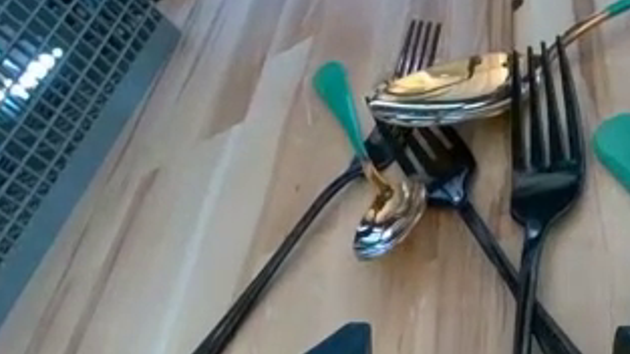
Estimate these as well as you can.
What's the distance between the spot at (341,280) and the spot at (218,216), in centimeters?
11.0 cm
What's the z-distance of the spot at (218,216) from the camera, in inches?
13.3 in
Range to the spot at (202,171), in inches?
15.0 in
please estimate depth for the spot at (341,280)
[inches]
9.6 in
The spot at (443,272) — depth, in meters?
0.213 m
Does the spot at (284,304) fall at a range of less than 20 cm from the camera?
no
